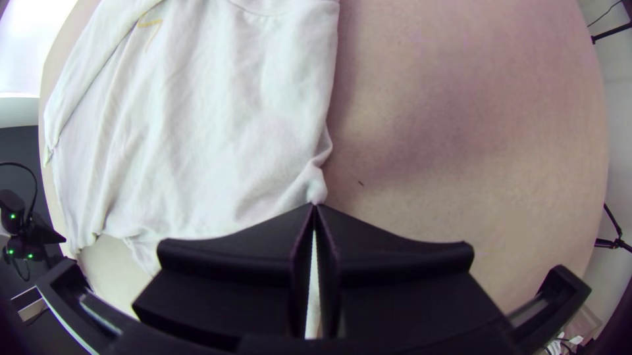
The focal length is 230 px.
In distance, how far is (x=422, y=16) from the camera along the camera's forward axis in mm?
105

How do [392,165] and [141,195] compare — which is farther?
[141,195]

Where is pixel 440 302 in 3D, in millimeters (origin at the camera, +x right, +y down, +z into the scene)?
(24, 29, 30)

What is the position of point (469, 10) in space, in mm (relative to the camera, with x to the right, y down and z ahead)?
(99, -90, 98)

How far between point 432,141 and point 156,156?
185 mm

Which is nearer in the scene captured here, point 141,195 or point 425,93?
point 425,93

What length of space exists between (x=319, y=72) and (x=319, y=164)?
1.91 inches

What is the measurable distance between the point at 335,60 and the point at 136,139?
0.166 meters

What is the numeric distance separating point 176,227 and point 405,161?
16.2cm

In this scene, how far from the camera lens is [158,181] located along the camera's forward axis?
0.456 feet

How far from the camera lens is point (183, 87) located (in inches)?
5.23

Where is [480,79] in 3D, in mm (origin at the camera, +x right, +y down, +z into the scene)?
(98, -42, 103)

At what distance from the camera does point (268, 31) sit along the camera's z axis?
121mm

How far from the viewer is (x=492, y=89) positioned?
0.102 m

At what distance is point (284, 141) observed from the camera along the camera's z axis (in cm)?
11.6

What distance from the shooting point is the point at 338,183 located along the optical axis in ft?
0.407

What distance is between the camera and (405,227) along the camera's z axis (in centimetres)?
11.9

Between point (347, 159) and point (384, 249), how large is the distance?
7.6 centimetres

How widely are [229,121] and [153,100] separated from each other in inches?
3.00

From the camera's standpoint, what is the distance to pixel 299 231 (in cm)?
6.5

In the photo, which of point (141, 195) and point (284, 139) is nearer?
point (284, 139)
